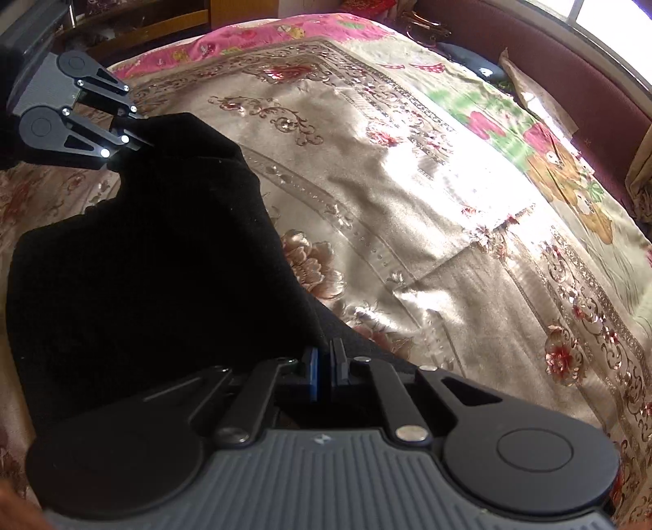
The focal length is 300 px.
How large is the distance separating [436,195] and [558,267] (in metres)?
0.247

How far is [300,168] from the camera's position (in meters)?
0.407

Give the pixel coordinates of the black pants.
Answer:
(155,261)

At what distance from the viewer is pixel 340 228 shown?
367 mm

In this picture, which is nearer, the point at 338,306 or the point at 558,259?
the point at 338,306

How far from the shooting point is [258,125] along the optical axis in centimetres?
43.0

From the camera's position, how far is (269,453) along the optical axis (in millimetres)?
51

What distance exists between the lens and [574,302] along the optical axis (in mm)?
360

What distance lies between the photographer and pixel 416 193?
1.345 ft

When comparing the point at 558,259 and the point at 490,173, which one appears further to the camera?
the point at 490,173

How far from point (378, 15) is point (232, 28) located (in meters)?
1.191

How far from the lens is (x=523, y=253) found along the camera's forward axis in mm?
389

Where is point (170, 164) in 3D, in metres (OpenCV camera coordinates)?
(-0.110, -0.079, 0.194)

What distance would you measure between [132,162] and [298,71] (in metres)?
0.505

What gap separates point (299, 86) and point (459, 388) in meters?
0.586

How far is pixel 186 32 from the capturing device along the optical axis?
85.5 centimetres

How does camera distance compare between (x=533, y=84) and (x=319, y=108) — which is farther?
(x=533, y=84)

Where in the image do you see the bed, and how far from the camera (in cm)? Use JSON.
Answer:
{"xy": [407, 203], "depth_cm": 39.8}

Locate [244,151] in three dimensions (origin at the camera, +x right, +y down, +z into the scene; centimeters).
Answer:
(-11.0, -17.3, 40.2)
